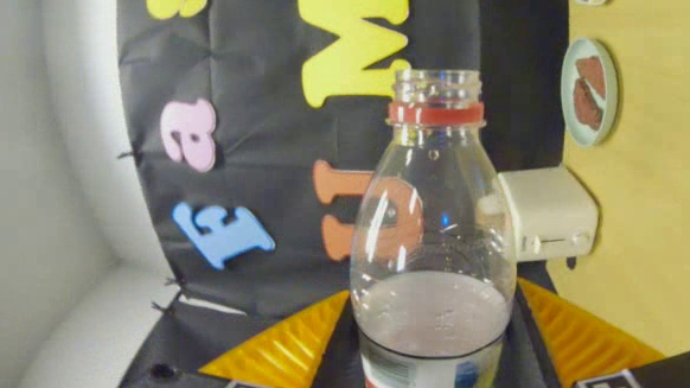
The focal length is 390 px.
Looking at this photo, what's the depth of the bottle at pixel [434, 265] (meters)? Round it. Roughly 0.11 m.
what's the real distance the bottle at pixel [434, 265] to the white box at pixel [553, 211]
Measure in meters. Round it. Roughly 0.57 m.
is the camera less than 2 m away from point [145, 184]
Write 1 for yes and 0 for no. 1
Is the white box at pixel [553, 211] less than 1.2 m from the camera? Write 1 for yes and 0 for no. 1
